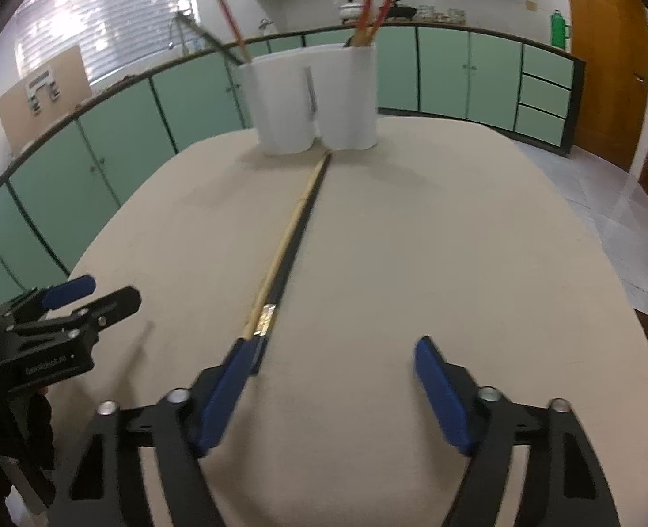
What's the camera depth reading for point <182, 222>? Round it. Tell me briefly. -> The range from the camera to point <182, 222> is 10 inches.
Guess how far the holder seen at <310, 99> is from the lens. Round it. Tell me briefly. -> Relative to the camera, the holder seen at <310, 99> sits at a depth of 10 inches.
Under 7 inches from the camera, point <248, 319>? -> Yep
Point <474, 313> or point <454, 51>: which one is farther away from the camera? Tell me briefly. -> Between point <474, 313> and point <454, 51>, the more distant from the lens is point <454, 51>.
camera to point <134, 113> distance pls
Round it. Tell me briefly. -> Point <134, 113> lies at roughly 37 inches from the camera.
Which object lies further away from the lens, point <214, 370> or point <158, 245>? Tell me briefly. -> Given point <214, 370> and point <158, 245>, the farther one from the lens is point <158, 245>.
